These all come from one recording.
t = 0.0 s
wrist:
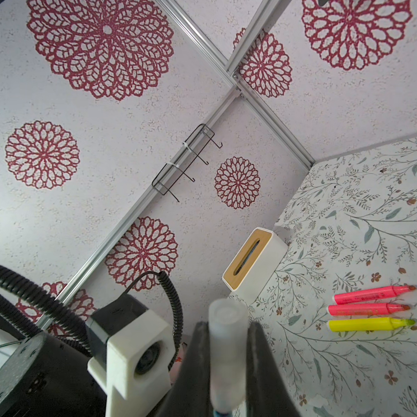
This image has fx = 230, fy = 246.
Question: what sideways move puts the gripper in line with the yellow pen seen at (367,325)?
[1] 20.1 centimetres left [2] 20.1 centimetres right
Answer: [2]

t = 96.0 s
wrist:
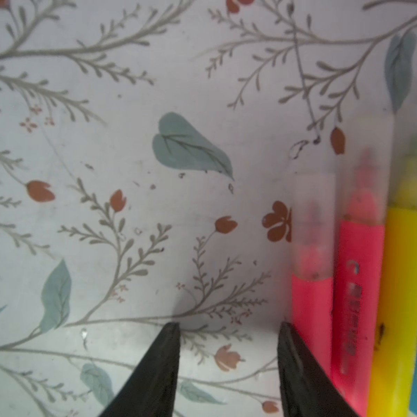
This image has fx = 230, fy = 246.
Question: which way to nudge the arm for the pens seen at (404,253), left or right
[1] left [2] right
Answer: [2]

